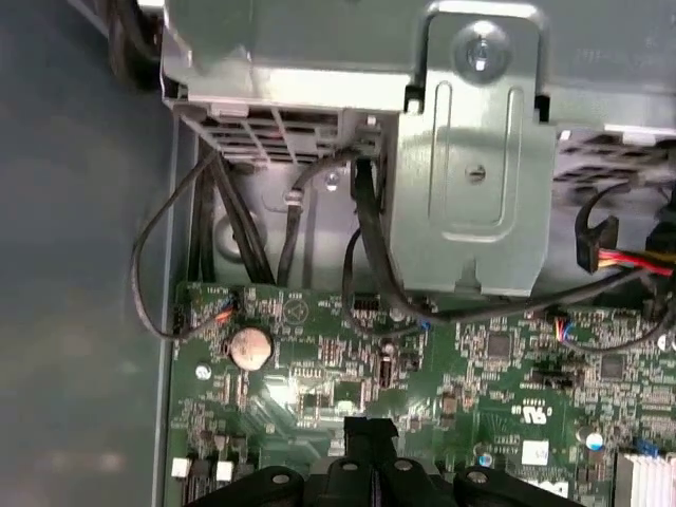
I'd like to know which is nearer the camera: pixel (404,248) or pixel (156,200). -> pixel (404,248)
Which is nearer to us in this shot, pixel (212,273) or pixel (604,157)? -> pixel (604,157)
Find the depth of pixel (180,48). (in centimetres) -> ~12.2 cm
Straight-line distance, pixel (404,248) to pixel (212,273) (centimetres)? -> ~13.0 cm
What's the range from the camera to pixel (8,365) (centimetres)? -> ~10.5 cm
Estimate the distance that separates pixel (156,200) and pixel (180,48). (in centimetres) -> ~8.0 cm
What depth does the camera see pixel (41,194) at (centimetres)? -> ~11.3 cm
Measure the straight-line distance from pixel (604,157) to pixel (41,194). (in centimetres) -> ~19.4 cm
